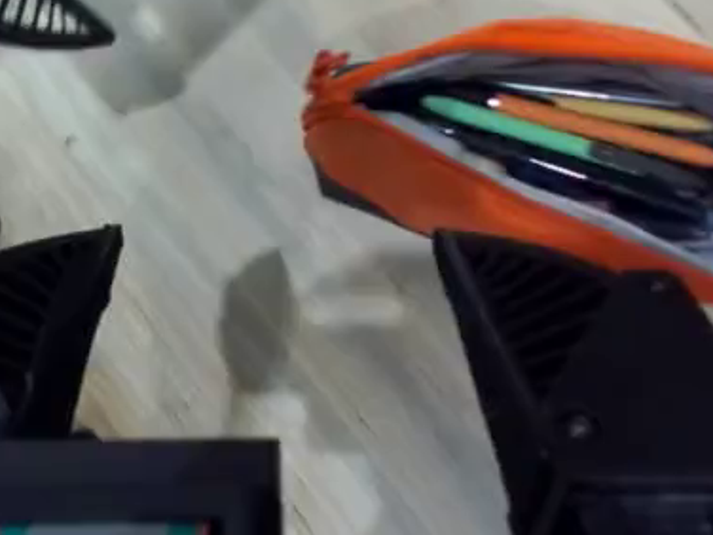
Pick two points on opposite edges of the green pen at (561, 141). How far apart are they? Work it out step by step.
Physical size ≈ 13.8 cm
Edge pixels: (421, 100), (703, 184)
Apparent size = √((703 - 421)² + (184 - 100)²) = 294 px
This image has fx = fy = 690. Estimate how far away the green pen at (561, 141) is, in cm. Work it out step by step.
Depth = focal length × physical size / apparent size = 690 × 13.8 / 294 = 32.4 cm
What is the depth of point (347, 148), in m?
0.341
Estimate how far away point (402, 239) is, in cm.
39.0
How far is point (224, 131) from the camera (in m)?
0.415
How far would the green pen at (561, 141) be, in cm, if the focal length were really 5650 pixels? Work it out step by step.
Depth = focal length × physical size / apparent size = 5650 × 13.8 / 294 = 265.2 cm
